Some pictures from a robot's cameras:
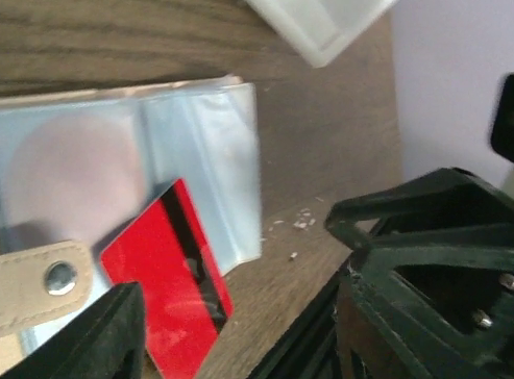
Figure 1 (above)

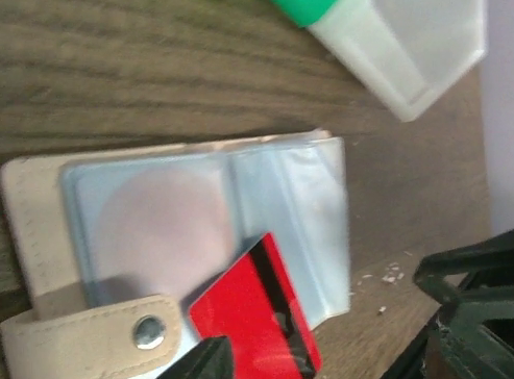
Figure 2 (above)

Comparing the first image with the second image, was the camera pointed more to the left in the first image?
No
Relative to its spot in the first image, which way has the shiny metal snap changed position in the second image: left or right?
Right
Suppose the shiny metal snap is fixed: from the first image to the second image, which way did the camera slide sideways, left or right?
Left
